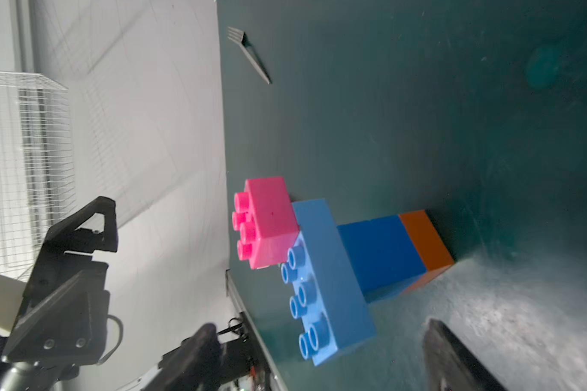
[request] What's the left-right, up-down, front-back correction to get the jaws on the pink brick? [centimeters]
[reply] left 2.2 cm; up 1.4 cm; forward 4.6 cm
